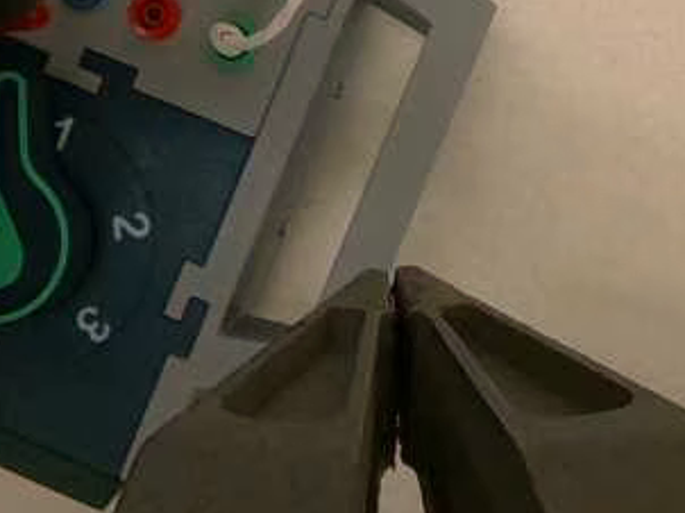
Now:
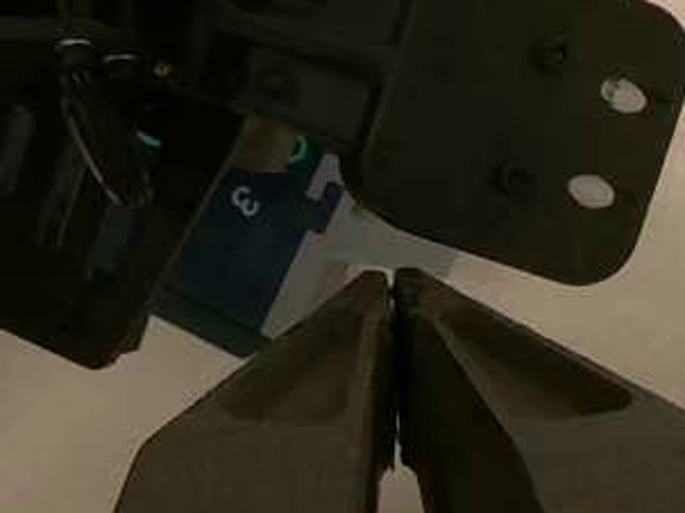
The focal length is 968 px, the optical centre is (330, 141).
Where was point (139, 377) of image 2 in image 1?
[5, 487]
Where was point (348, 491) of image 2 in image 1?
on the gripper
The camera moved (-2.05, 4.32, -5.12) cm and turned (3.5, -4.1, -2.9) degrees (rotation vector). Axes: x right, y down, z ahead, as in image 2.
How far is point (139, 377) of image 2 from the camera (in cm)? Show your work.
Match in image 1: (5, 487)
Lens distortion: small
With the camera's turn undone = (5, 487) rotated by (-3.5, 4.1, 2.9) degrees = (55, 531)
Parallax in y = 531 - 377 = 154 px
Pixels from centre = 531 - 141 = 390 px
Depth = (focal length · move down - pixels from centre · move ahead) / parallax = (968 · 4.32 - 390 · (-5.12)) / 154 = (4181.76 - (-1996.8)) / 154 = 6178.56 / 154 = 40.1 cm
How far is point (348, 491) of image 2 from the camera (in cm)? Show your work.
Match in image 1: it moves with the camera, so can't triangulate
Estimated depth ≈ 7.5 cm
